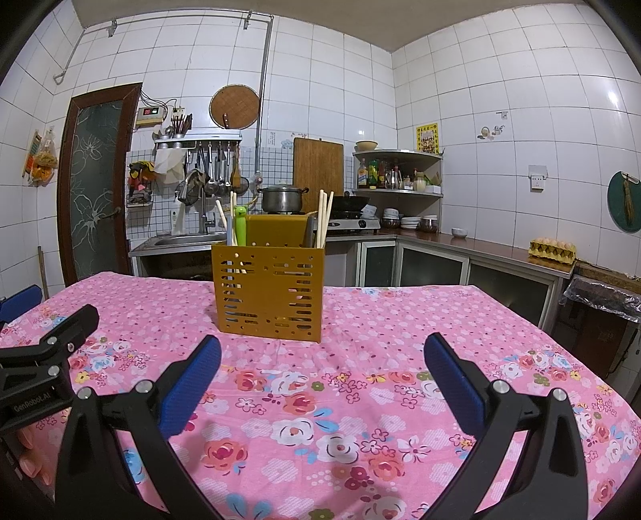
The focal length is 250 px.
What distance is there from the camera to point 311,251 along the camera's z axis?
0.304 meters

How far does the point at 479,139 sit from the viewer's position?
1388mm

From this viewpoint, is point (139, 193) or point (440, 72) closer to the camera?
point (139, 193)

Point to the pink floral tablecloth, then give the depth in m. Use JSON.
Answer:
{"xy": [360, 340], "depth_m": 0.327}

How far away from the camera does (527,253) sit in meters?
1.071

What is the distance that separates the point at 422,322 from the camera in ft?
1.259

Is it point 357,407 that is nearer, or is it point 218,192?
point 357,407

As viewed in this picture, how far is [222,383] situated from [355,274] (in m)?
1.283

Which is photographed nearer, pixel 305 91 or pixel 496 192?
pixel 496 192

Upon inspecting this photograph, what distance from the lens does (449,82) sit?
145.7 cm

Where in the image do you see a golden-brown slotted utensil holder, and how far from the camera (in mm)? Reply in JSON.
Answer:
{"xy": [268, 291], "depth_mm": 318}

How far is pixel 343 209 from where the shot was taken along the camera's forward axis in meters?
1.560

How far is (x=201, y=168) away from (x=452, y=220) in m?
1.872

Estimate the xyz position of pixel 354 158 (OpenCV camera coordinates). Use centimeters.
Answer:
(28.5, -89.0, 196.1)

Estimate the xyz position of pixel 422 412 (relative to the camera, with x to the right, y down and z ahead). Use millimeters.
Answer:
(98, 145, 192)

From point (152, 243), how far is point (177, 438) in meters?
1.254

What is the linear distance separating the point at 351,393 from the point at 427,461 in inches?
4.35

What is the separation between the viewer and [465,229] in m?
1.645

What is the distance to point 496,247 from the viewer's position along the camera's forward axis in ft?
4.038

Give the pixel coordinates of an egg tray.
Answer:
(552,246)

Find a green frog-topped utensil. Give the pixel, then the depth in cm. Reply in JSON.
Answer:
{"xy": [240, 225], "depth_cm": 36.4}

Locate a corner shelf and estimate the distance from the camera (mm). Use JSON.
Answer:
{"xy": [398, 171], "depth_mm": 1799}
